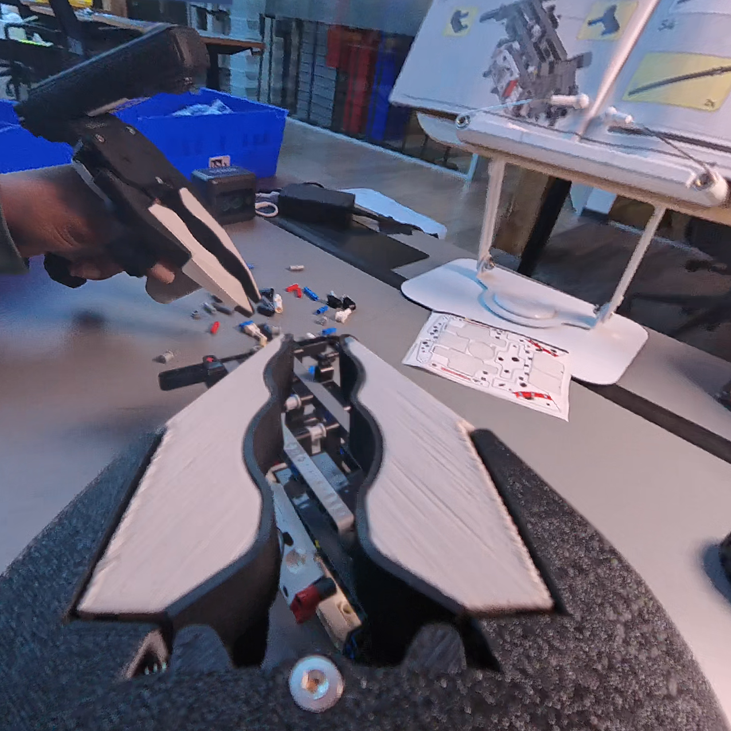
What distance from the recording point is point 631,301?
7.737 ft

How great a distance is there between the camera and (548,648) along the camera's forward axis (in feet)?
0.196

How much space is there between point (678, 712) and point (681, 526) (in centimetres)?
29.6

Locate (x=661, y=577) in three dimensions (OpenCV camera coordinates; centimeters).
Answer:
(16.0, 11.7, 26.5)

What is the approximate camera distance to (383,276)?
538mm

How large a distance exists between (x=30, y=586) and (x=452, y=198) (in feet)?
12.432

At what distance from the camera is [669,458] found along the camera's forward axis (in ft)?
1.157

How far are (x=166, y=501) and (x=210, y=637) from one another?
0.087 ft

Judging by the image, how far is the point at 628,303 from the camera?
2.355m

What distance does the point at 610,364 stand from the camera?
0.446 m

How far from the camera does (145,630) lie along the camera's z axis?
0.056 meters

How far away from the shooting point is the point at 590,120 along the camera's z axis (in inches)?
15.28

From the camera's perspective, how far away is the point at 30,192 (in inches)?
11.72

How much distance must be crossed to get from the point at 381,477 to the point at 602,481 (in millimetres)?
285

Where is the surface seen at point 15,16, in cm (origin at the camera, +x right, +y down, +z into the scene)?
(-160.1, -158.3, 202.7)

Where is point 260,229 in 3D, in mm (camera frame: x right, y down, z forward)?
(-140, -175, 599)

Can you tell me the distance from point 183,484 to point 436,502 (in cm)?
4.5
